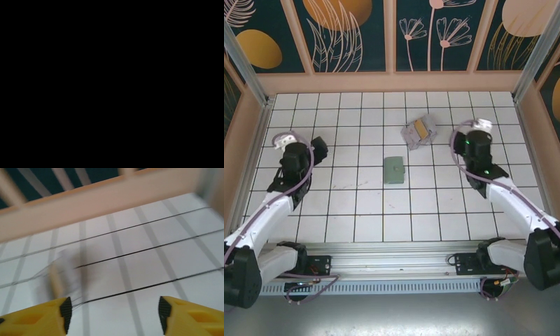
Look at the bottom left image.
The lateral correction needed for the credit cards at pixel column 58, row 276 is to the left.
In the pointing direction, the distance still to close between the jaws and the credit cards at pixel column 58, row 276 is 0.166 metres.
